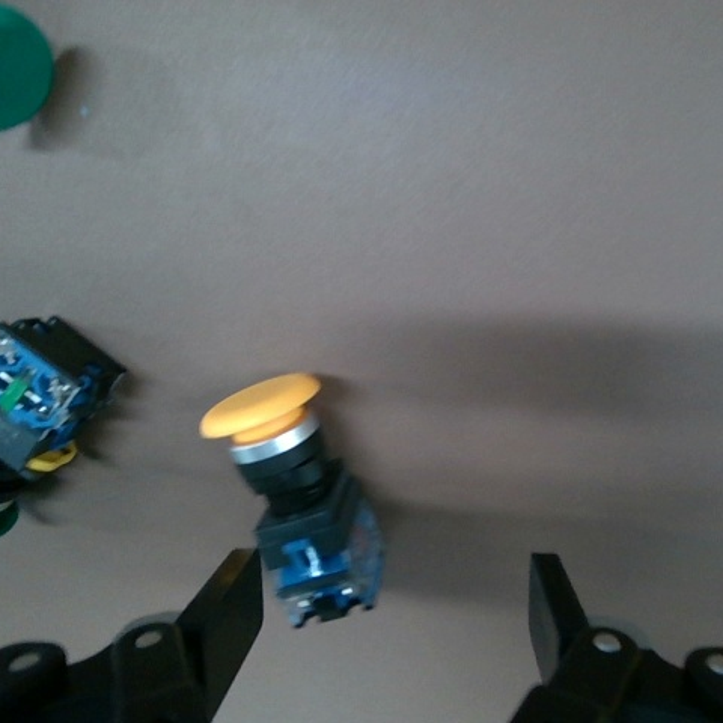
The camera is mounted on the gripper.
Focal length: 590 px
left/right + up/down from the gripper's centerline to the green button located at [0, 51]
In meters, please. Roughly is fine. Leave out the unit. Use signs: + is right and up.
[-0.12, 0.15]

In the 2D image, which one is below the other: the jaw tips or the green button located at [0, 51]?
the jaw tips

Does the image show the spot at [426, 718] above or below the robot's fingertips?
below

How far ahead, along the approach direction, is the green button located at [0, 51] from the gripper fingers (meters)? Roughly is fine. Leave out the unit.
0.02

